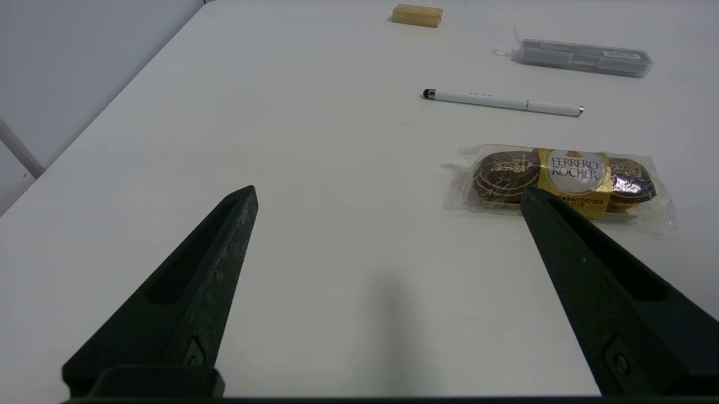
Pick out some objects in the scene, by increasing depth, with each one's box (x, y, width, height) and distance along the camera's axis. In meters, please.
Ferrero Rocher chocolate pack: [461, 145, 210, 73], 0.214 m
white stylus pen: [423, 89, 161, 28], 0.322 m
clear plastic case: [518, 39, 135, 38], 0.361 m

